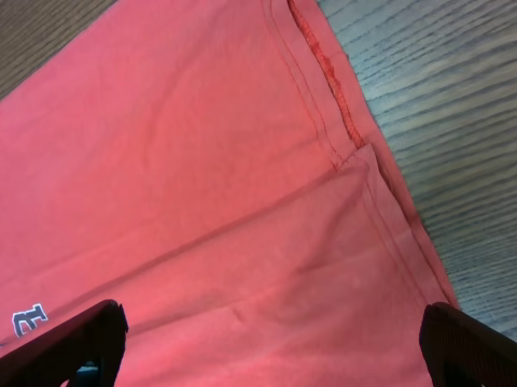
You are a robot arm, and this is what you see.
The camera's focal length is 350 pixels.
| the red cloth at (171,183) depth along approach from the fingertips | 17.7 centimetres. |
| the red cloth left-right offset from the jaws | 7.9 centimetres left. |
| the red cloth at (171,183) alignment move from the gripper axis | 7.9 centimetres left and 3.5 centimetres down. |
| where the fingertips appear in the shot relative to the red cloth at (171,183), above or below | Below. |
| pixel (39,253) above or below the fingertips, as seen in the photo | Above. |
